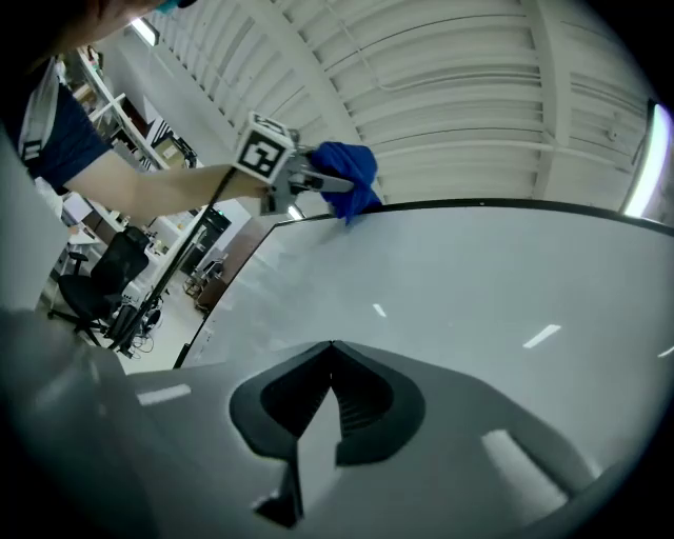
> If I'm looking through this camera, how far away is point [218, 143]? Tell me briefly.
Estimated at 1.64 meters.
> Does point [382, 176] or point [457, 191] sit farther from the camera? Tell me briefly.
Point [382, 176] is farther.
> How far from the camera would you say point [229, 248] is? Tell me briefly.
Depth: 4.92 meters.
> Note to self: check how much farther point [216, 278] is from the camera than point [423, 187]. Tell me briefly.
About 2.19 meters.
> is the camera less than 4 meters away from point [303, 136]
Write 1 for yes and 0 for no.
1
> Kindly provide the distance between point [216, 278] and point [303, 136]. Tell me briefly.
I'd say 3.60 meters.
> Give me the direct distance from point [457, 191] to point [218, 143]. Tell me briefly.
approx 2.90 meters
